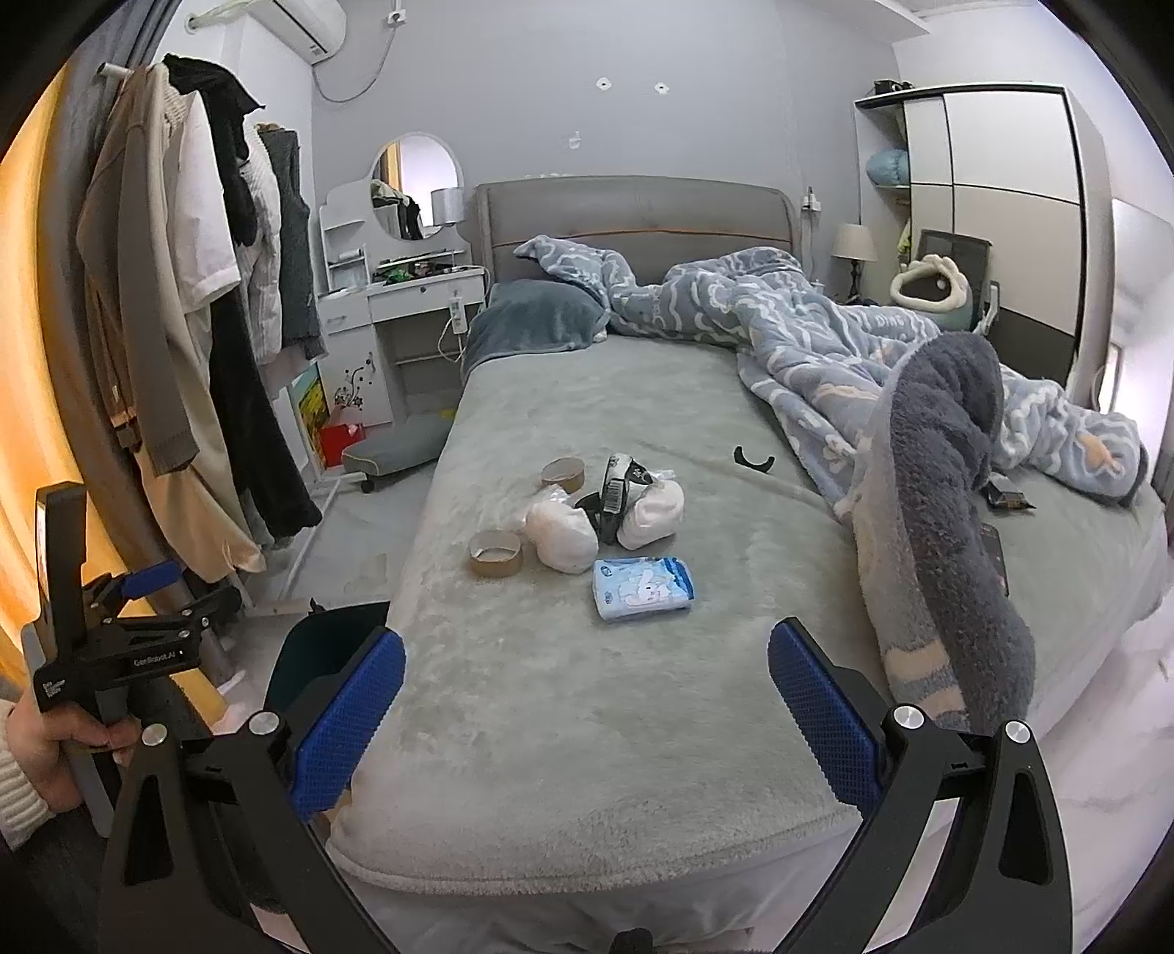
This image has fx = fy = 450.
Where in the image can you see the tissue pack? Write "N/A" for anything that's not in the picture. (644, 589)
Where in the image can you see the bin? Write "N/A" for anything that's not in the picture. (323, 654)
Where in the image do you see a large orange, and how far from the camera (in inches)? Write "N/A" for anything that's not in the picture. N/A
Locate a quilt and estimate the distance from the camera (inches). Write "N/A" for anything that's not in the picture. (808, 346), 29.2 inches
